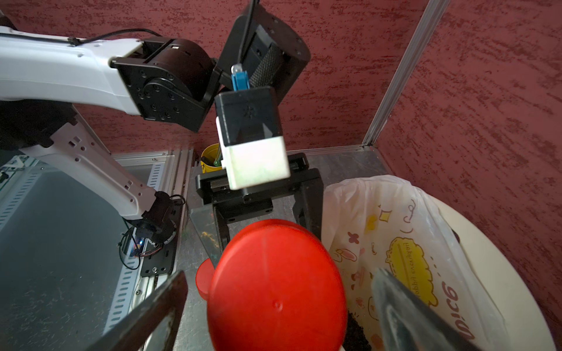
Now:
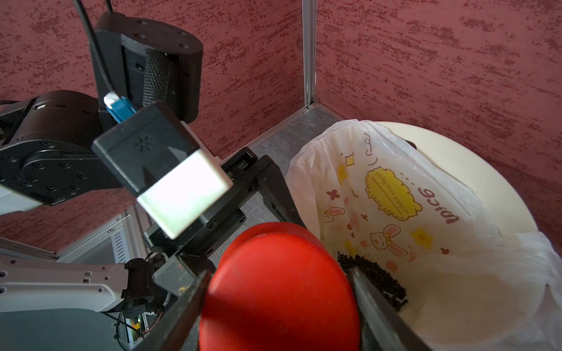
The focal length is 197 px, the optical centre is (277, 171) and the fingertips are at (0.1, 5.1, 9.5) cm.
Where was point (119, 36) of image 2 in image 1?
[257, 24]
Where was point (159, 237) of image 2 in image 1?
[206, 185]
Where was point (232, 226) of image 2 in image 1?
[258, 210]
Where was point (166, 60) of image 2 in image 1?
[281, 58]
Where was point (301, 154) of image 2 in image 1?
[342, 185]
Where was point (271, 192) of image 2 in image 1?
[307, 202]
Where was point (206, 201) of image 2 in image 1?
[268, 176]
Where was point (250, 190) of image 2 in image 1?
[290, 190]
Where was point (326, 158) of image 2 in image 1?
[363, 202]
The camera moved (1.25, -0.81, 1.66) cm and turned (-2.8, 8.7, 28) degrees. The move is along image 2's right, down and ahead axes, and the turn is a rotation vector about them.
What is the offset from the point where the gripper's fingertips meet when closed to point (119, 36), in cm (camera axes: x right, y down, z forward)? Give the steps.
Same point in image 1: (257, 24)
Lens distortion: small, but non-square pixels can throw off triangulation
Depth by eye ≈ 12.6 cm
Right of the camera ≈ -10.2 cm
Down from the camera ≈ -8.1 cm
Offset = (right, down, depth) - fingertips = (-10.2, -8.1, 12.6) - (0.1, 5.1, 9.5) = (-10.3, -13.2, 3.1) cm
Would closing now pinch that exact spot? no
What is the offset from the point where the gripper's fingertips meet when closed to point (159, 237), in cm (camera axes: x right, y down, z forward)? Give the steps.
Same point in image 1: (206, 185)
Lens distortion: small
Corrected for the turn = (206, 185) rotated by (2.8, -8.7, -28) degrees = (186, 217)
Shift in x = 186 - 159 = 27 px
Pixels from centre = 186 - 277 = -91 px
Depth = (focal length * move right - pixels from centre * move ahead) / shift = (197 * 1.25 - (-91) * 1.66) / 27 = (246.25 - (-151.06)) / 27 = 397.31 / 27 = 14.7 cm
Right of the camera ≈ -8.8 cm
Down from the camera ≈ 4.6 cm
Offset = (right, down, depth) - fingertips = (-8.8, 4.6, 14.7) - (0.1, 5.1, 9.5) = (-8.9, -0.5, 5.2) cm
Would closing now pinch that exact spot? no
